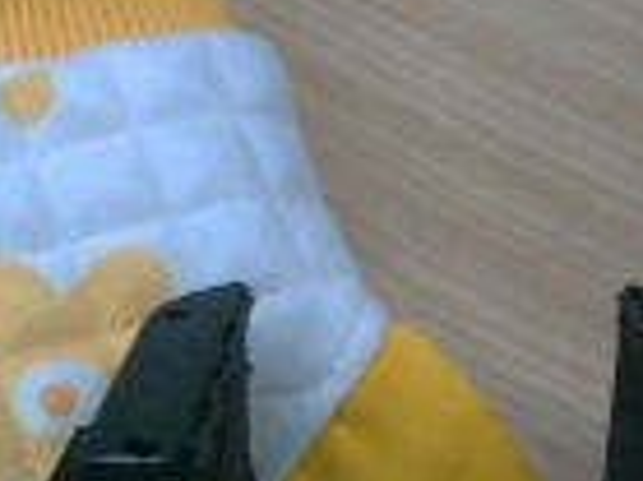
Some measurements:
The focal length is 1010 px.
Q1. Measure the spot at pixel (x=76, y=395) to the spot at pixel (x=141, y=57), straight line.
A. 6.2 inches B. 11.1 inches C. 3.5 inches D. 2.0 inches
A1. D

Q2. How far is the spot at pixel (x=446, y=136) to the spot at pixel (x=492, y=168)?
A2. 0.3 inches

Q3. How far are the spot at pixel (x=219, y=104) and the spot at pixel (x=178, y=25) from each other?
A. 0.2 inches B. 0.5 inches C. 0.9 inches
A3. C

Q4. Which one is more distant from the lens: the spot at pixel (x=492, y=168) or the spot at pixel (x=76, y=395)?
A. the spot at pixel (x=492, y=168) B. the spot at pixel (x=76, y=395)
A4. A

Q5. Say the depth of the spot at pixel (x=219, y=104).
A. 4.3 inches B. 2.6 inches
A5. A

